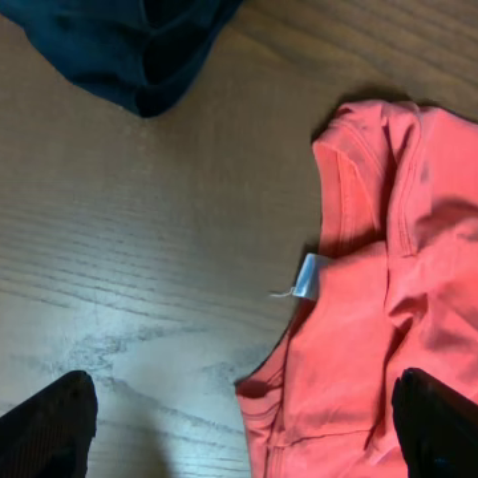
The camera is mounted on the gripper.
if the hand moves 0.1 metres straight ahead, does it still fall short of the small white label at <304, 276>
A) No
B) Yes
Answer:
B)
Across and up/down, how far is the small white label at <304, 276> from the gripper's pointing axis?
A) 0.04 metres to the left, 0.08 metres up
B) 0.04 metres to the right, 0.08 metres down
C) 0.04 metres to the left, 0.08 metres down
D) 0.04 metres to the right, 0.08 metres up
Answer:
B)
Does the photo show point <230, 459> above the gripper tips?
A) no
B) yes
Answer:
A)
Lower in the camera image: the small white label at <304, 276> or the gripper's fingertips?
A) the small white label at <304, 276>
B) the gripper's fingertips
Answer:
B)
